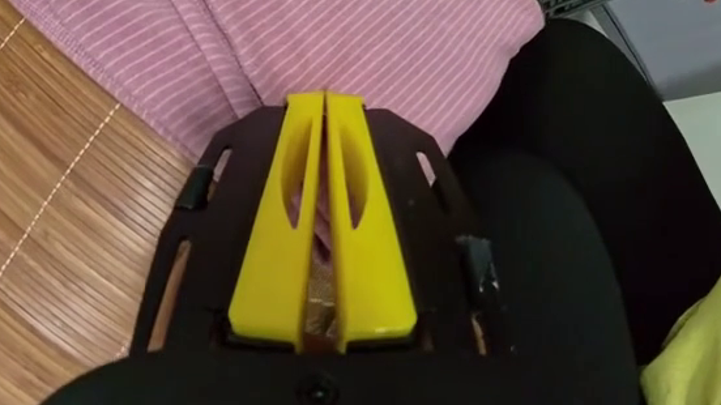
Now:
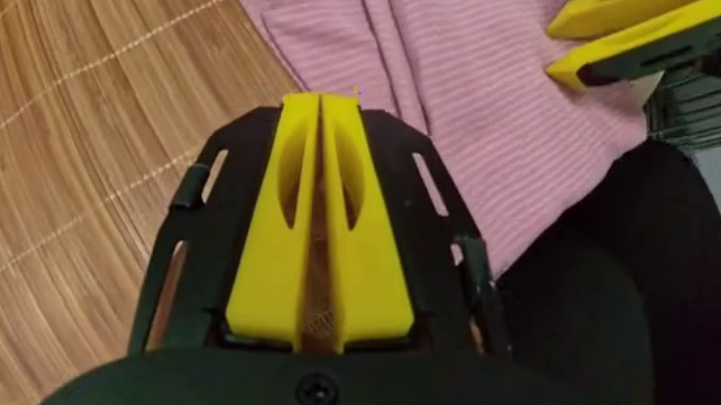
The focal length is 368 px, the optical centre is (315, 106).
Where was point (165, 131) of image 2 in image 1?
[8, 203]
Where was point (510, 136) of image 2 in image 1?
[371, 79]
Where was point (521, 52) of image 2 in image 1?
out of view
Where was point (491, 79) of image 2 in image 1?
[332, 19]
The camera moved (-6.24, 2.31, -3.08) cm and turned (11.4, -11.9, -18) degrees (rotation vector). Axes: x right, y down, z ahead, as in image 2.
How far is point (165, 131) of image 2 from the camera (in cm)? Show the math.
Match in image 1: (8, 203)
Lens distortion: too large to triangulate
Depth: about 22.6 cm
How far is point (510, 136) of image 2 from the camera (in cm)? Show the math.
Match in image 1: (371, 79)
Lens distortion: too large to triangulate
Depth: about 24.0 cm
